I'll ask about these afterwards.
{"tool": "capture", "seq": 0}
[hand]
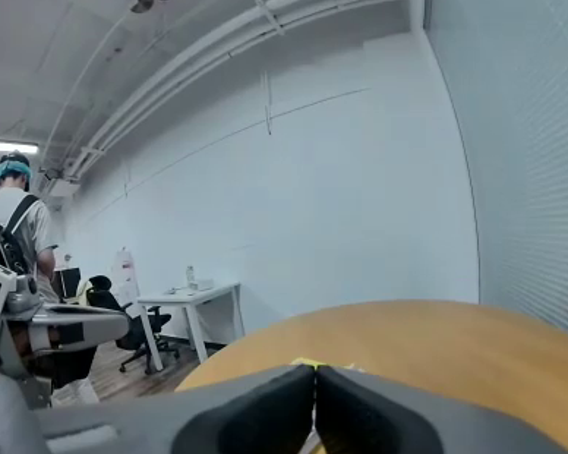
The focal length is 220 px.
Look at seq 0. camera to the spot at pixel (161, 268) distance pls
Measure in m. 2.69 meters.
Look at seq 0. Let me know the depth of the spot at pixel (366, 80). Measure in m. 1.60 meters.
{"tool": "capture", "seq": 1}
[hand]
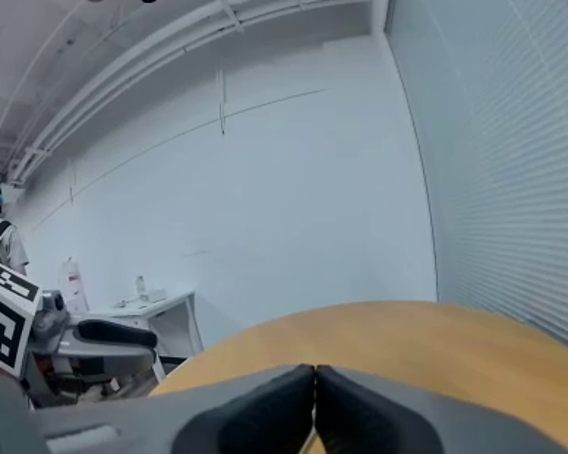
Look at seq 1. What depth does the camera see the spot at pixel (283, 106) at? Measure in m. 1.75 meters.
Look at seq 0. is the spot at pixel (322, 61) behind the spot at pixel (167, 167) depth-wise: No.
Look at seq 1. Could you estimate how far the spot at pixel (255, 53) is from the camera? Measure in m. 1.86 meters.
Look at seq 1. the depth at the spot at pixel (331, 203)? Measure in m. 1.61 meters.
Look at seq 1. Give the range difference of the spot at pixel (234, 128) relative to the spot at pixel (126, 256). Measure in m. -0.33 meters.
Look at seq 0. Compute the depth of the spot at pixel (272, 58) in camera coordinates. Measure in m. 2.02 meters.
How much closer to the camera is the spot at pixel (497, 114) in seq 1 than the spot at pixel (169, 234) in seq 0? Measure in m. 2.14 meters.
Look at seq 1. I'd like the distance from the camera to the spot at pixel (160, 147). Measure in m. 2.09 meters.
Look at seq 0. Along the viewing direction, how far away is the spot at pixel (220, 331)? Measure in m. 2.21 meters.
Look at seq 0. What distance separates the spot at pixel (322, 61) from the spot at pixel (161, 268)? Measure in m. 2.90 meters.
